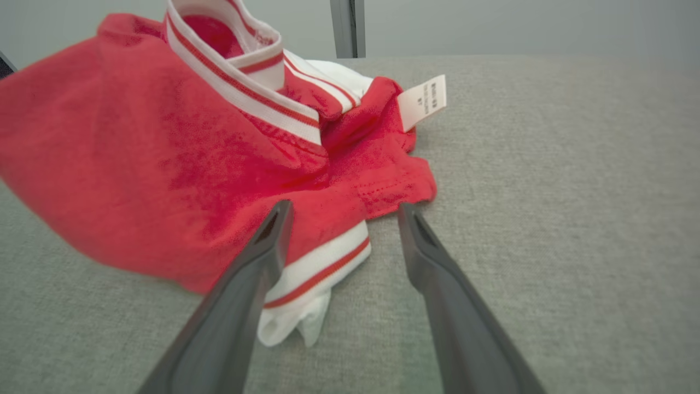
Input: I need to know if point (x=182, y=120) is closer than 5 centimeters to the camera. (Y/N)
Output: N
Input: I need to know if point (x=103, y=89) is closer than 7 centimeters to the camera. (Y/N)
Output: N
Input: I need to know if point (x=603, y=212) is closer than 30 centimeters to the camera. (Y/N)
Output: Y
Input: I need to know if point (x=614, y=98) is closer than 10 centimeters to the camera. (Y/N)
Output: N
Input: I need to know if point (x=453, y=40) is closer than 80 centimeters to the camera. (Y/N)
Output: Y
